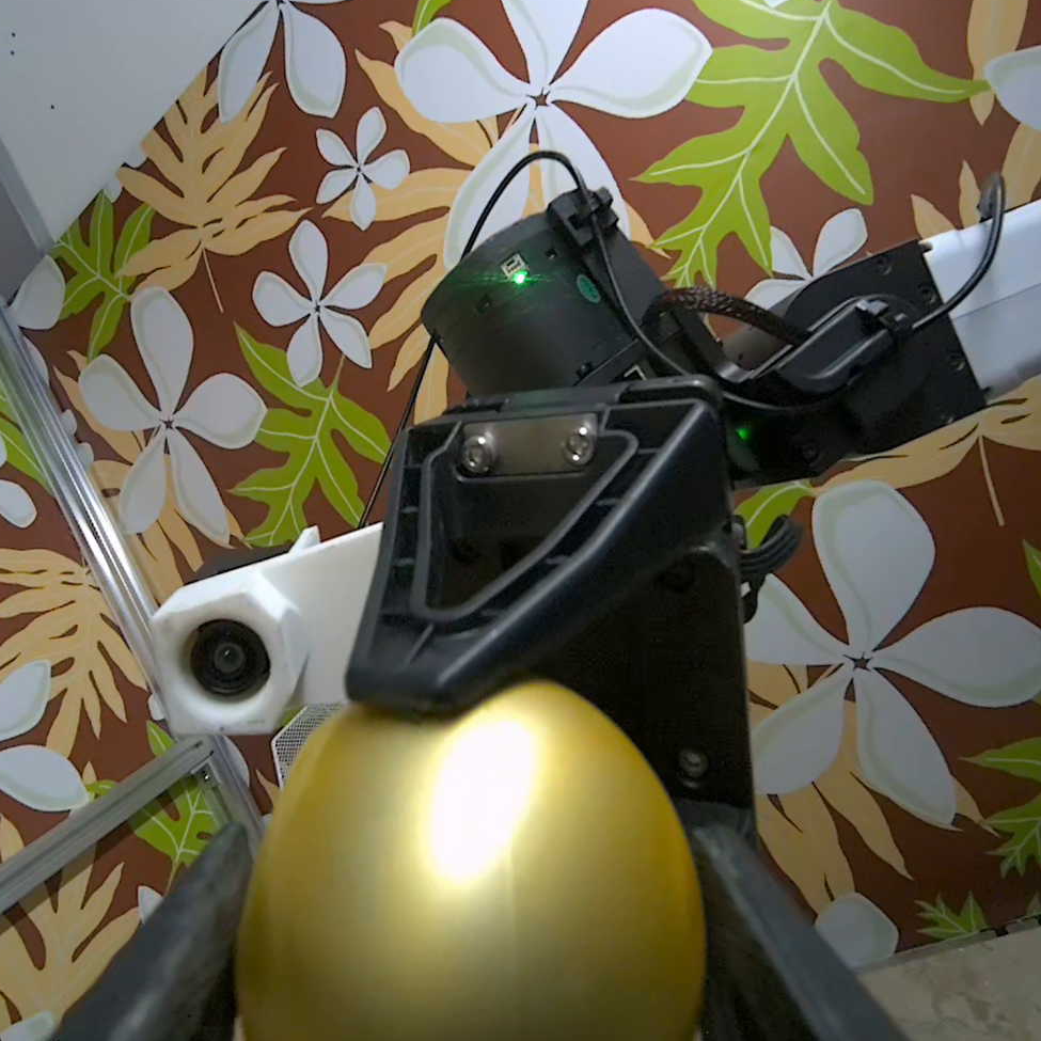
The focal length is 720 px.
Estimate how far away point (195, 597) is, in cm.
18.0
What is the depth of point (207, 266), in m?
0.750
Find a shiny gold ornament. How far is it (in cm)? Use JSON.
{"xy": [474, 927], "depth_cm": 7.7}
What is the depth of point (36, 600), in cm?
75.4
